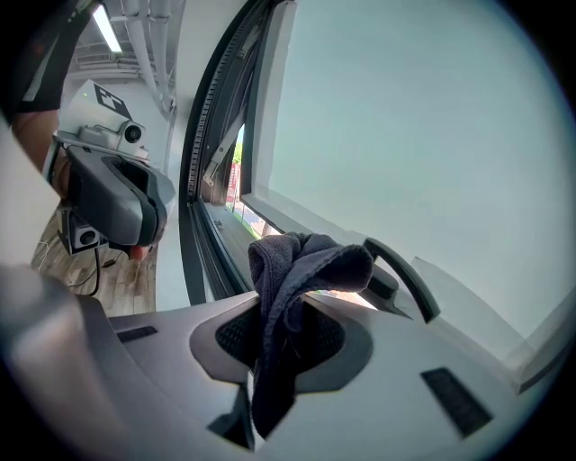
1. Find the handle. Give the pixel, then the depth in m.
(x=404, y=274), 0.105 m
